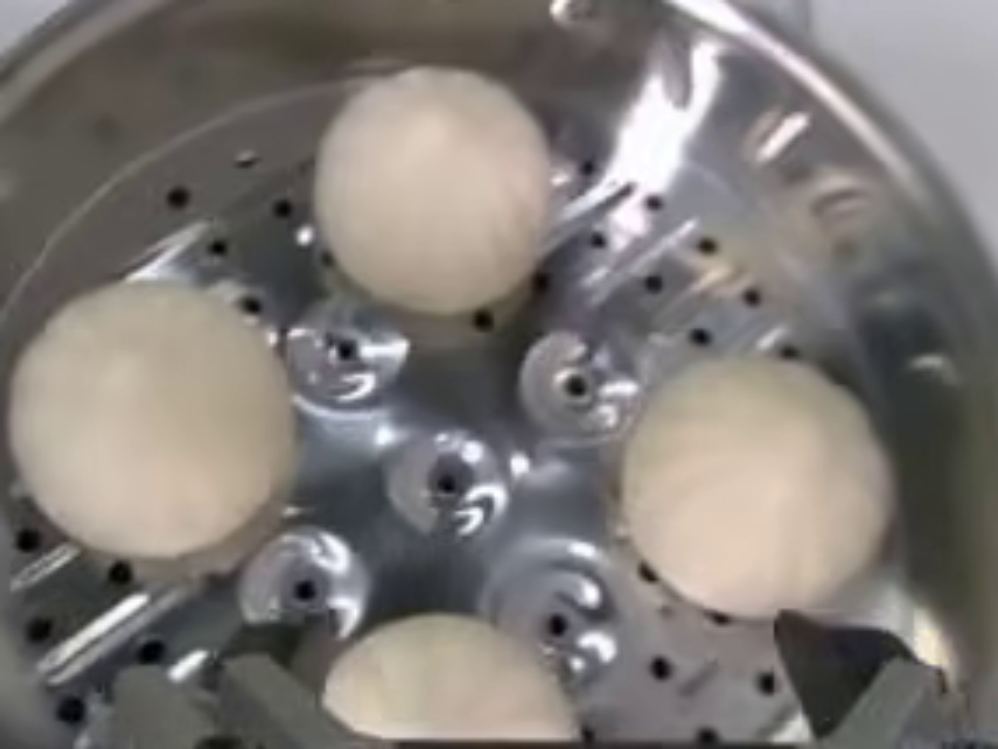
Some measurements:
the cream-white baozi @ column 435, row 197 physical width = 7cm
